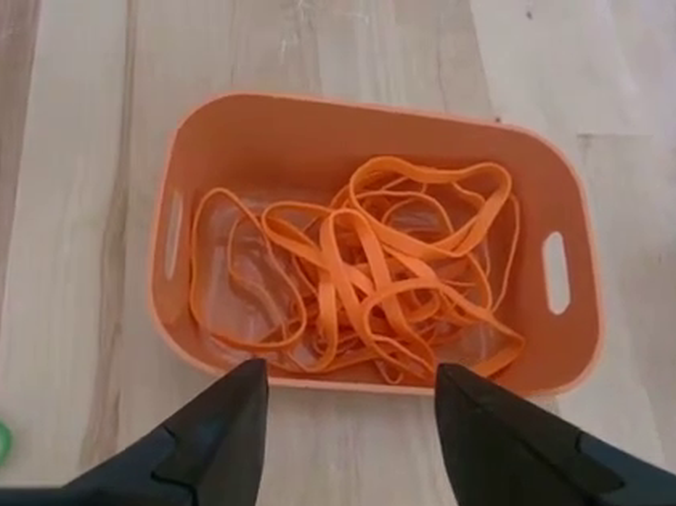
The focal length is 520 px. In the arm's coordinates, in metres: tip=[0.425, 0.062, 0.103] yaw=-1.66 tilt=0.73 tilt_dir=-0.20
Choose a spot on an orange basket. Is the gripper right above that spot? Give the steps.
Orange basket: pixel (278, 146)
Going straight down, the gripper lands at: (307, 435)
Offset right in the picture ≈ -0.016 m
Offset up in the picture ≈ 0.108 m
Picture right, in the arm's axes = (cos(yaw), sin(yaw)) = (cos(-1.66), sin(-1.66)) = (-0.089, -0.996)
Picture up, in the arm's axes = (-sin(yaw), cos(yaw)) = (0.996, -0.089)
Move = offset right × picture right + offset up × picture up = -0.016 × (-0.089, -0.996) + 0.108 × (0.996, -0.089) = (0.109, 0.006) m
Target = tip + move = (0.425, 0.062) + (0.109, 0.006) = (0.534, 0.068) m
Distance to move = √(0.109² + 0.006²) = 0.109 m
Lined up (within 0.02 m)? 0.109 ≥ 0.02, so no
